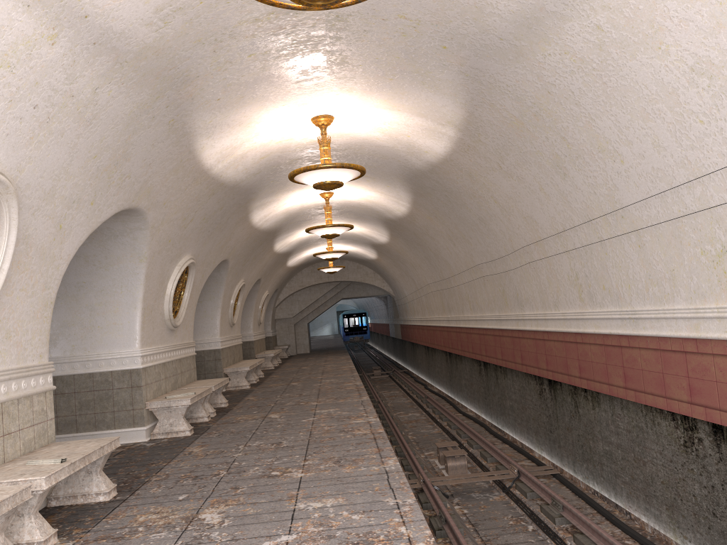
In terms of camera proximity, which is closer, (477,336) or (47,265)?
(47,265)

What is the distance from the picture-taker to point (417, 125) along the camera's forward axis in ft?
26.5

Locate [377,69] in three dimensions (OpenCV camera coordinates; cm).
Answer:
(15, -213, 662)

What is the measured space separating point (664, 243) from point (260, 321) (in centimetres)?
1798

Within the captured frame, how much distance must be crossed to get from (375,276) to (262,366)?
8.38 metres

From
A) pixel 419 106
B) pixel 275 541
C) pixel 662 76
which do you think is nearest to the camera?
pixel 275 541

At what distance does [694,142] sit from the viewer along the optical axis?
4.49 m

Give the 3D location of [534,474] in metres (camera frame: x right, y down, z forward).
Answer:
(2.32, 2.74, 8.53)

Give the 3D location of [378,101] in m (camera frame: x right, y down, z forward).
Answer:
(0.17, -2.05, 7.54)

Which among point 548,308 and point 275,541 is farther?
point 548,308

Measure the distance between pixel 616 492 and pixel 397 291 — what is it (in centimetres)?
1873

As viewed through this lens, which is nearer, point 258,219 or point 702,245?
point 702,245

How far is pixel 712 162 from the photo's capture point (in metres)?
4.42

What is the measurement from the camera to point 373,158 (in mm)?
10139

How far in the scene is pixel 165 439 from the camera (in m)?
8.40

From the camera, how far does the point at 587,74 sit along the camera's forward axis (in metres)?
5.00

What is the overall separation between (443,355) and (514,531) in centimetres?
1108

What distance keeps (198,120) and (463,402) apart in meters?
11.1

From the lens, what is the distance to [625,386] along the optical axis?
6.53 metres

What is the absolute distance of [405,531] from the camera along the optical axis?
4018mm

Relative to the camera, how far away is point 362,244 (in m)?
20.9

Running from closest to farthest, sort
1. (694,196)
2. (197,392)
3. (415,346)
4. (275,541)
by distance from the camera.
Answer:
(275,541) < (694,196) < (197,392) < (415,346)

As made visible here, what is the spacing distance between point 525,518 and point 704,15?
577 cm
